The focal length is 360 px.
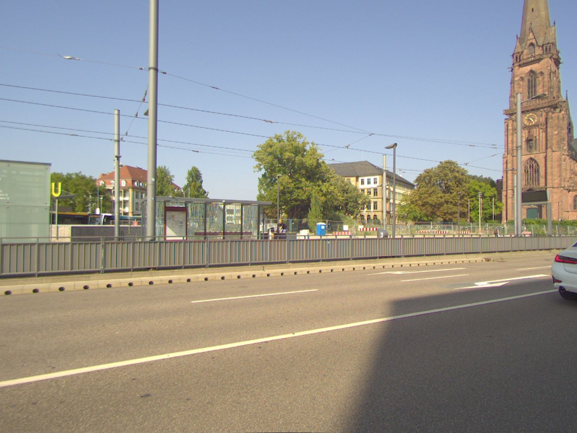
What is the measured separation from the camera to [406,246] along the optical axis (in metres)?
15.4

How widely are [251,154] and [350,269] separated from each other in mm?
63200

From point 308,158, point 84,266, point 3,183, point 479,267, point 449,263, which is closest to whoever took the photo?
point 84,266

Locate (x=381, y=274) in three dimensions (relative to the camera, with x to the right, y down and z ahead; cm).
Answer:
(286, 173, 1094)

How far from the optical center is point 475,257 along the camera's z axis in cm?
1698

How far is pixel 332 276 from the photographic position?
34.2 feet

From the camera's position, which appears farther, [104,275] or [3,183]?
[3,183]

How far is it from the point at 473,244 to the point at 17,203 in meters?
22.7

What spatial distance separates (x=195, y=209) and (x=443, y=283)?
15.9m

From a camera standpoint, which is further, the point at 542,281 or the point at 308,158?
the point at 308,158

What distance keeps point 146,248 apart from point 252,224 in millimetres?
13583

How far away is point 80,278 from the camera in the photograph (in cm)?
907

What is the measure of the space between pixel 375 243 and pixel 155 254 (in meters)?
8.54

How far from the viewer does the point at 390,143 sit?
603 inches

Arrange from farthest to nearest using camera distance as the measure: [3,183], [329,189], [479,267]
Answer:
[329,189], [3,183], [479,267]

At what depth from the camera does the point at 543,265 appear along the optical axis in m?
6.33

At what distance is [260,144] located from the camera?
250ft

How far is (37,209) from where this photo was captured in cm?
1815

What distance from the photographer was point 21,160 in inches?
686

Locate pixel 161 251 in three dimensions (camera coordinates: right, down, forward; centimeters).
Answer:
(-366, 96, 1018)

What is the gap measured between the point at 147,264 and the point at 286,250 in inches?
178

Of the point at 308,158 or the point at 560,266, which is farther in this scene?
the point at 308,158

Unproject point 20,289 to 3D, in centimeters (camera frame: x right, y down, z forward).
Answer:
(-607, 158, 803)
